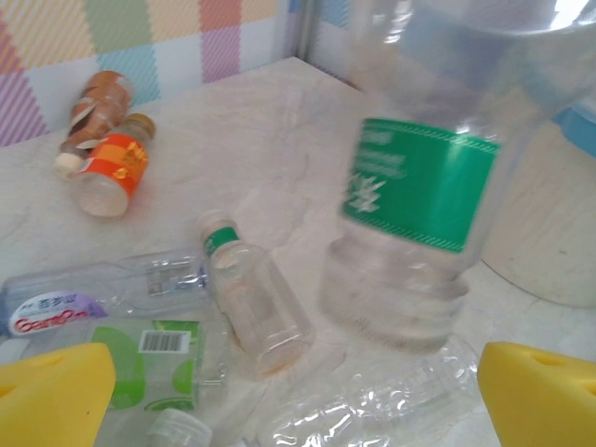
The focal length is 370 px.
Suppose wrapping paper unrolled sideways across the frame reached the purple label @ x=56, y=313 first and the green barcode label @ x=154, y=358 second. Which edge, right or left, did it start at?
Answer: left
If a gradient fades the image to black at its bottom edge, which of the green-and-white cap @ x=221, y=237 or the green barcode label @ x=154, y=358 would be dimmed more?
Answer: the green barcode label
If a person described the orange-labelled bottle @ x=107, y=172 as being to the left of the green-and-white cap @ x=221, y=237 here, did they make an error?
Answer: no
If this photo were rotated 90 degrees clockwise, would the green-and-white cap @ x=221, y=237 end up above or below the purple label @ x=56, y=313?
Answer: below
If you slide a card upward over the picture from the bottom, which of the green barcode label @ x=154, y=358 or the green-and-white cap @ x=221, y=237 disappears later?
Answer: the green-and-white cap
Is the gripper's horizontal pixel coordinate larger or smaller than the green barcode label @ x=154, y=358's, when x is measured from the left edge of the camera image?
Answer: larger
